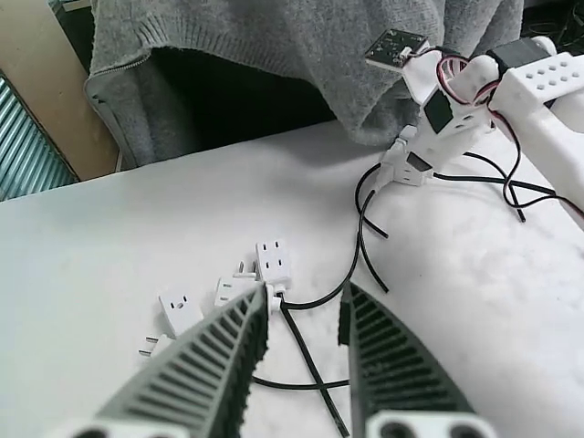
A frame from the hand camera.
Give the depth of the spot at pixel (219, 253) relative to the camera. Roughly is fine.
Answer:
40 centimeters.
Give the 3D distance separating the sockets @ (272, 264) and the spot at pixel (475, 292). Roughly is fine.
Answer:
17 centimeters.
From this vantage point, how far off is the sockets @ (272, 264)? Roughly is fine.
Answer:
38 centimeters.
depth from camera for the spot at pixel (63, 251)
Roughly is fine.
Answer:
43 centimeters.
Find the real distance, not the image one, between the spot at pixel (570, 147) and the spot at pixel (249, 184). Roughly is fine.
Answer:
31 centimeters.
